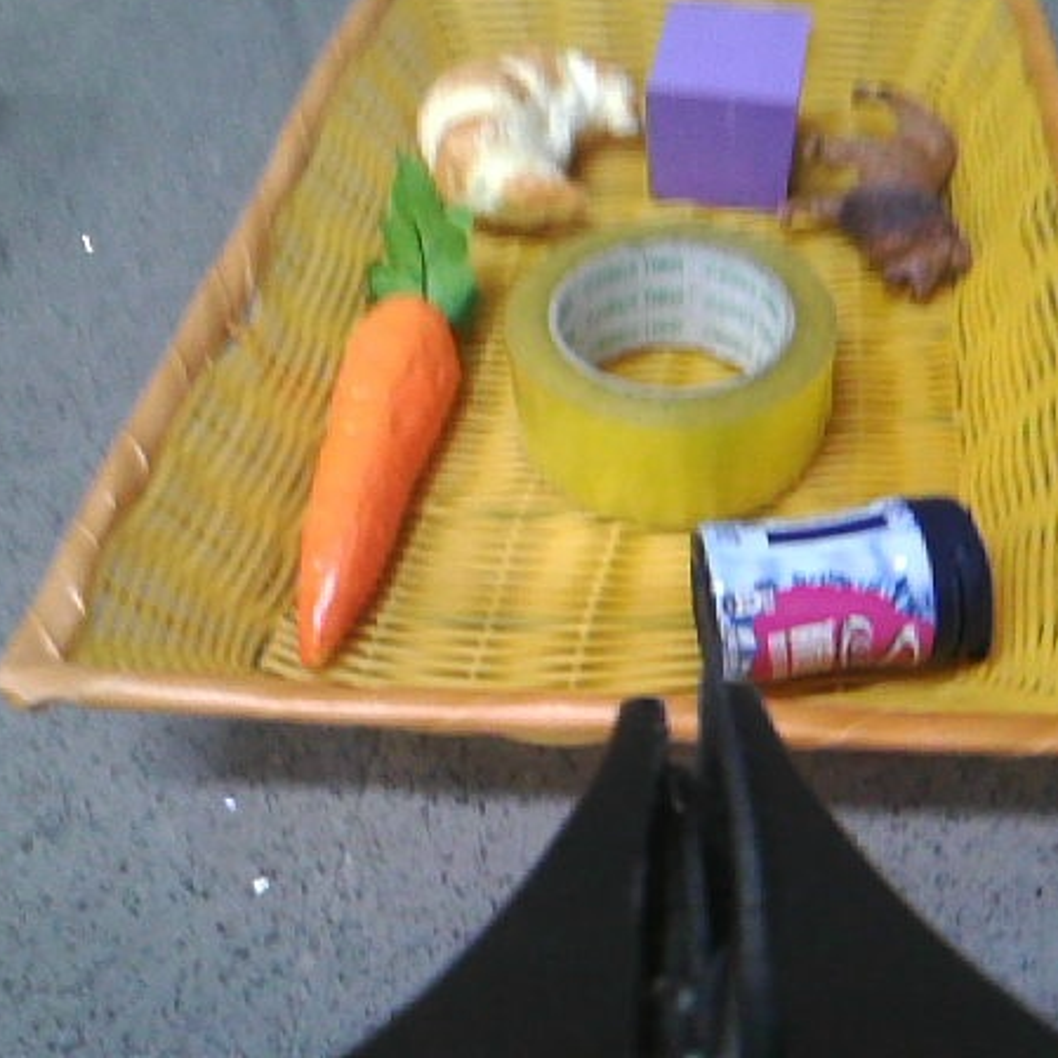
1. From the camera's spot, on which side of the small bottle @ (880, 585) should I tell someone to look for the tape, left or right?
left
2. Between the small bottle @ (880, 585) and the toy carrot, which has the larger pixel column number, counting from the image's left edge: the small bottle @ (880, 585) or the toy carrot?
the small bottle
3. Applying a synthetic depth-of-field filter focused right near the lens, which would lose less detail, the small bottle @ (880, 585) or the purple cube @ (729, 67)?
the small bottle
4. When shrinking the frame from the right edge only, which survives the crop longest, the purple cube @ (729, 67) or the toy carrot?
the toy carrot
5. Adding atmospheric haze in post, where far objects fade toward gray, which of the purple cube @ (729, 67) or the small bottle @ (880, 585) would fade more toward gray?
the purple cube
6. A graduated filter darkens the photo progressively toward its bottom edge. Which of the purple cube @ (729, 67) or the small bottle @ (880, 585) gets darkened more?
the small bottle
